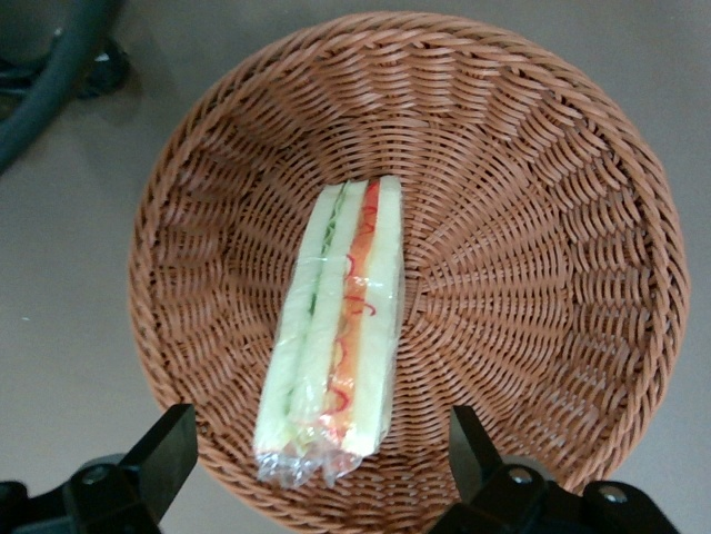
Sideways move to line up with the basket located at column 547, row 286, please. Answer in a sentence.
Measured left/right from the fingertips, the basket located at column 547, row 286 sits 0.124 metres right.
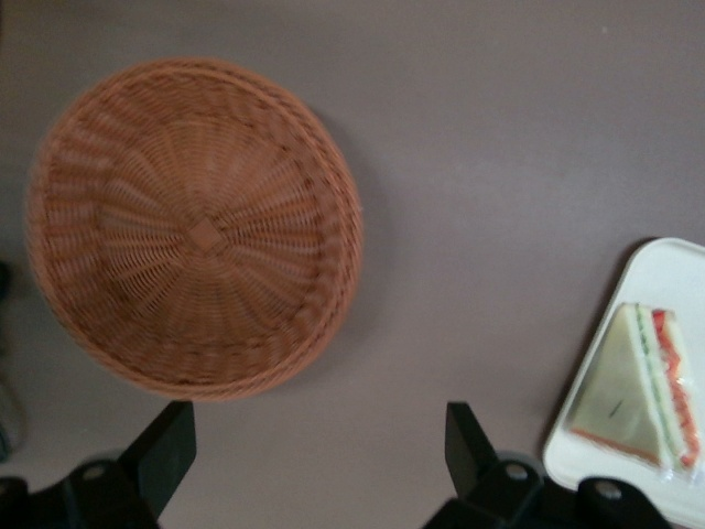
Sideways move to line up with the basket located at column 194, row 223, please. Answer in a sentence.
Measured left/right from the fingertips, the basket located at column 194, row 223 sits 0.136 metres left.
